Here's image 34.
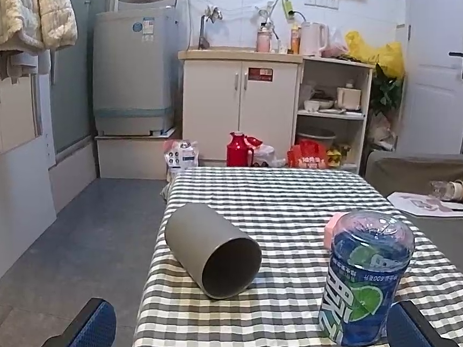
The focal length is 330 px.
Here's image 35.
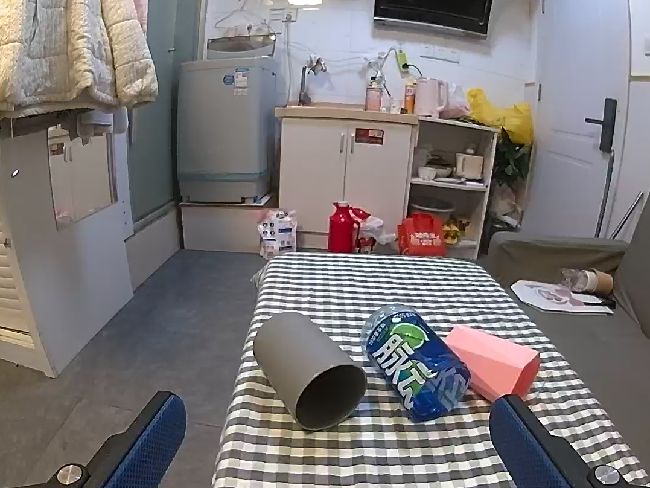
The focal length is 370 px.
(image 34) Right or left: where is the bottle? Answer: Right
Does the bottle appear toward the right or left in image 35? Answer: Right
